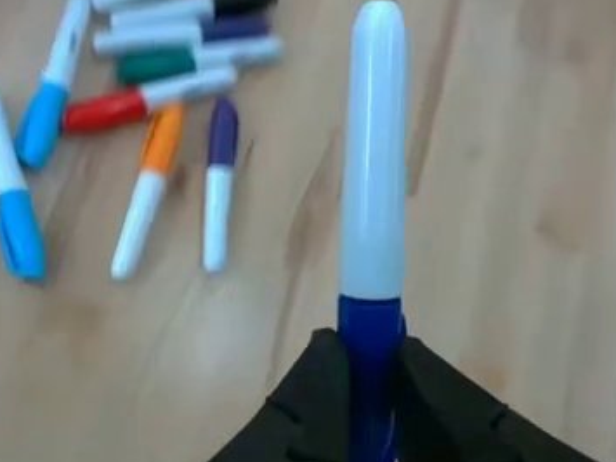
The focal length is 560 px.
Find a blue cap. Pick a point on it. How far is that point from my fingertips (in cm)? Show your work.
Where the fingertips would meet: at (377, 360), depth ≈ 11.0 cm
Blue cap: at (18, 228), depth ≈ 23.3 cm
Forward = object depth - fingertip depth = 23.3 - 11.0 = 12.3 cm
Right of the fingertips ≈ -13.9 cm
Down from the fingertips ≈ -3.3 cm
Straight-line distance = √(forward² + right² + down²) = √(12.3² + (-13.9)² + (-3.3)²) = 18.9 cm
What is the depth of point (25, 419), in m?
0.233
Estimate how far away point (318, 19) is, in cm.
31.9
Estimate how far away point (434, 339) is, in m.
0.316
